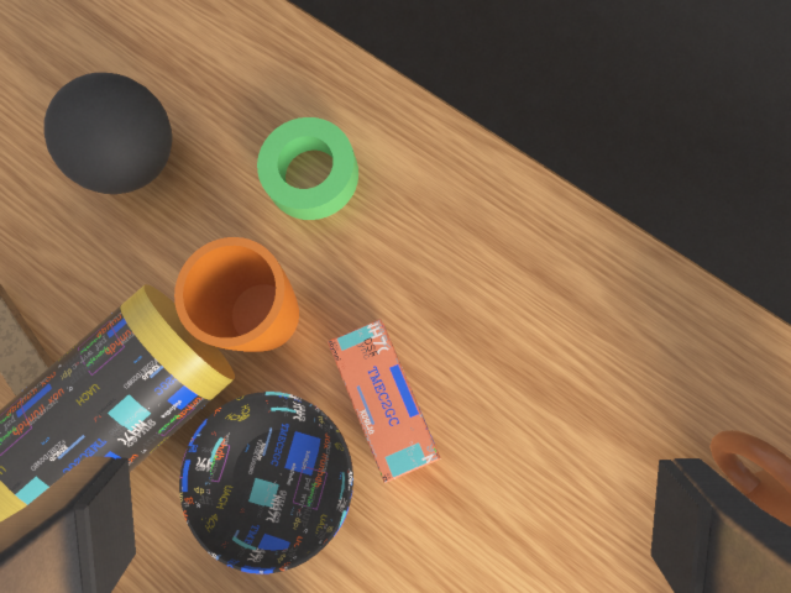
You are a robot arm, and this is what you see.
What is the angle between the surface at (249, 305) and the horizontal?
0°
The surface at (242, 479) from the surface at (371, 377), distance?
9.0 cm
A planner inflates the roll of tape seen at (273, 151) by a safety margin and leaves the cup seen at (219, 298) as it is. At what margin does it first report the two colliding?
3.6 cm
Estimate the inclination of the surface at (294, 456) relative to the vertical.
90°
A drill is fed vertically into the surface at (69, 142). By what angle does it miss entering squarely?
35°
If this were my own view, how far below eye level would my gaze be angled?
76°
